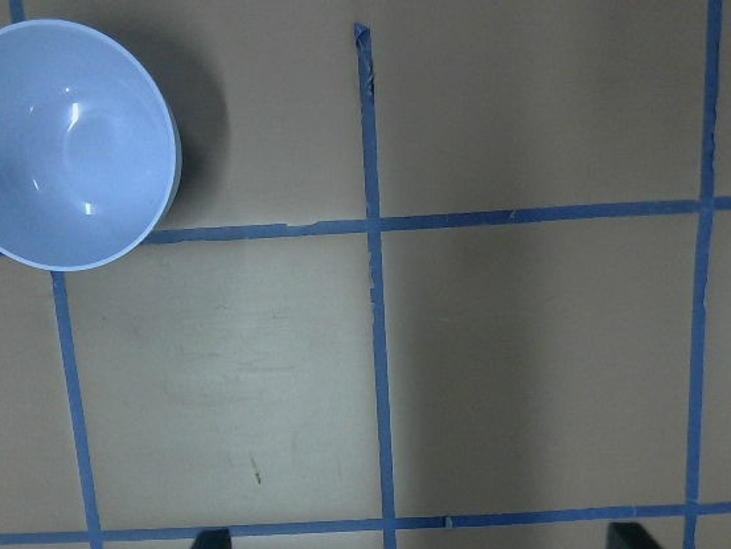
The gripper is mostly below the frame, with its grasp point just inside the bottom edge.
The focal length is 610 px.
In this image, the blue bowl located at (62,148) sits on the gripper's left.
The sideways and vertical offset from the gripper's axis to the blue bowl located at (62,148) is 9.1in to the left and 5.8in up.
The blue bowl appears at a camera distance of 17.2in.
